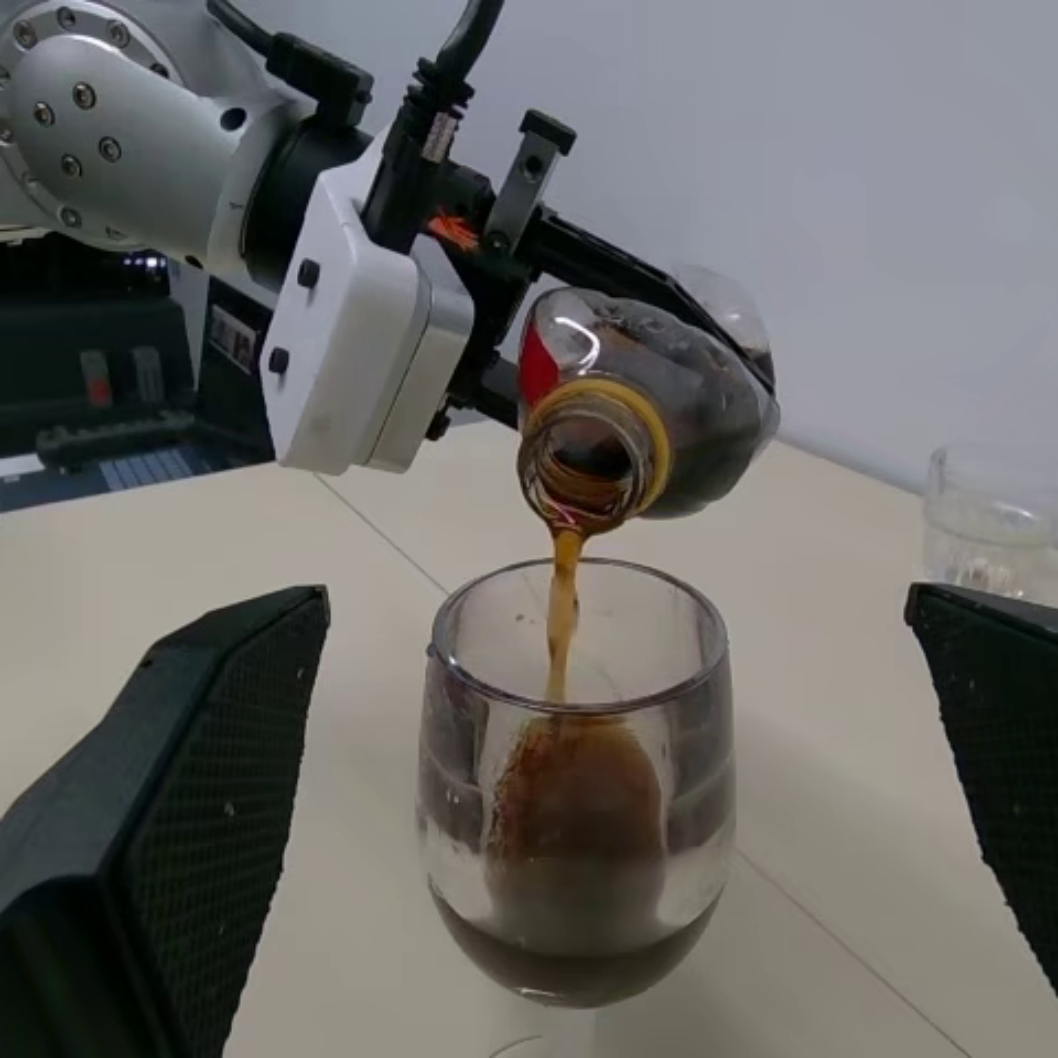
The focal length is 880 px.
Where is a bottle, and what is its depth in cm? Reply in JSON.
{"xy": [646, 417], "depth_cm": 16.0}
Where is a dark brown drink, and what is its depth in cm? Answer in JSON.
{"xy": [618, 975], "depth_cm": 19.2}
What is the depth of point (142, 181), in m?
0.223
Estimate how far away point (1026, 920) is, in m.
0.081
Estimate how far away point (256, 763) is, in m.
0.080
